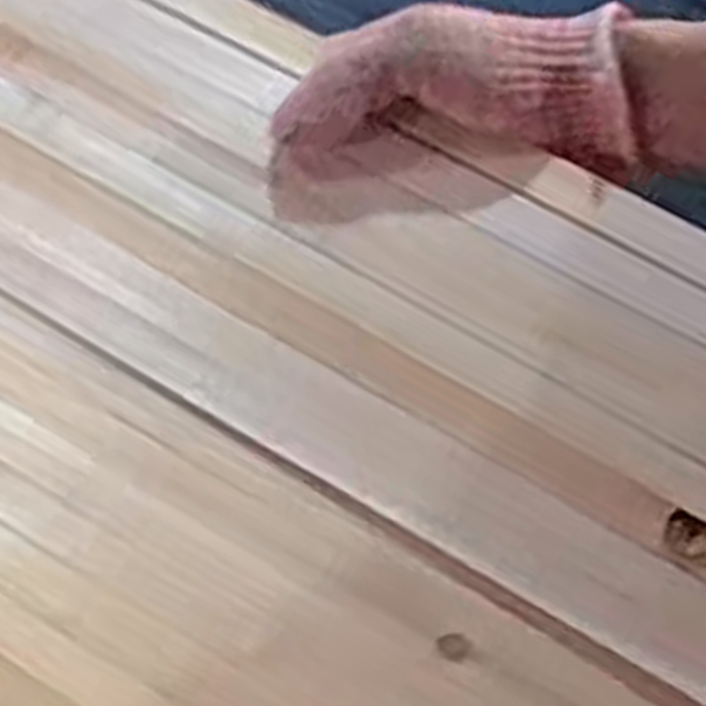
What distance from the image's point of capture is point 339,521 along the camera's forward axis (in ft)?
1.662

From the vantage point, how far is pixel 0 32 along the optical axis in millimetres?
565

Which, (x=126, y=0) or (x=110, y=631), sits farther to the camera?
(x=126, y=0)

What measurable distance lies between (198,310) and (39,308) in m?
0.061

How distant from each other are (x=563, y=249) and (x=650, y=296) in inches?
1.44

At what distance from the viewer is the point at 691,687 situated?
483mm

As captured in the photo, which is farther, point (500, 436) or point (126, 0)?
point (126, 0)

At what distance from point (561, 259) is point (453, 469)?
0.287 feet

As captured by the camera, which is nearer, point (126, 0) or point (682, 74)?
point (682, 74)

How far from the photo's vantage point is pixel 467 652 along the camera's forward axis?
0.493 metres

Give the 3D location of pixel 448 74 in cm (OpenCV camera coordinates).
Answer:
(3.6, -10.4, 51.9)

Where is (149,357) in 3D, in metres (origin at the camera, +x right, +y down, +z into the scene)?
(-0.076, 0.001, 0.530)

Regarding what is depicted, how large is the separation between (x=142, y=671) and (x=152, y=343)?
119 mm

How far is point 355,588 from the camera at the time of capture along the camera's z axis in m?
0.500

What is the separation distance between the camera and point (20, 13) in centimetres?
56.7

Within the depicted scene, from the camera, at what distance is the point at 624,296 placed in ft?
1.677

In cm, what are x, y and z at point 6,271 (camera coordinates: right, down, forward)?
(-13.3, -3.1, 54.3)

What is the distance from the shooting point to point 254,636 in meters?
0.498

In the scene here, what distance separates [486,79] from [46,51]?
17.8cm

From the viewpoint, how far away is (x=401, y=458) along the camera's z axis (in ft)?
1.670

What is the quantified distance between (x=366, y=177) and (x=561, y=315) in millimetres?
91
